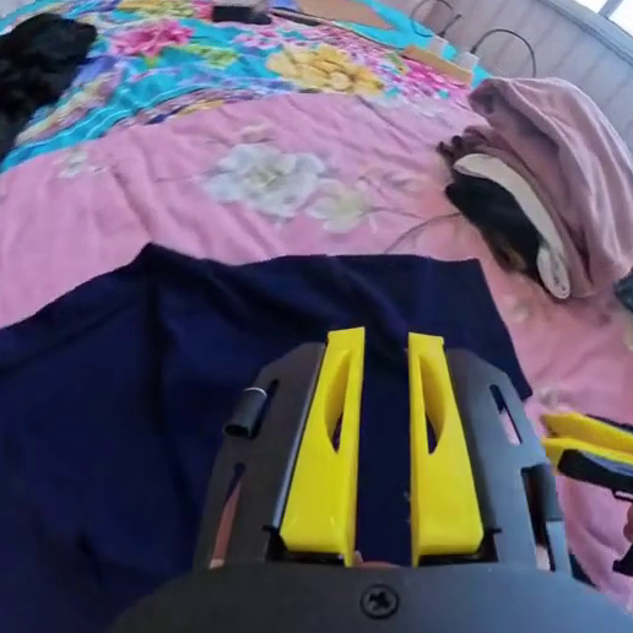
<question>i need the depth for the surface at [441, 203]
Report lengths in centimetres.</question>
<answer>Roughly 41.6 centimetres from the viewpoint.</answer>
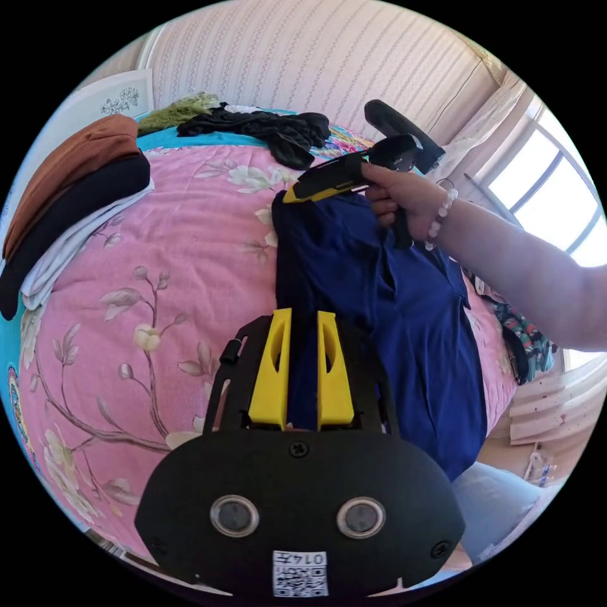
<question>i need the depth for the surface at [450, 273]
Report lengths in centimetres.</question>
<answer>Roughly 37.1 centimetres from the viewpoint.</answer>
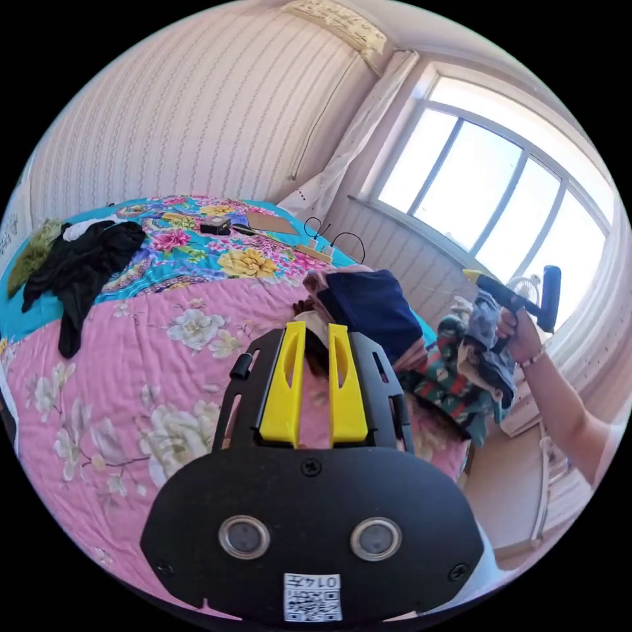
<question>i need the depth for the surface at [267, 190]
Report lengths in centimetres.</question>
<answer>Roughly 144.6 centimetres from the viewpoint.</answer>
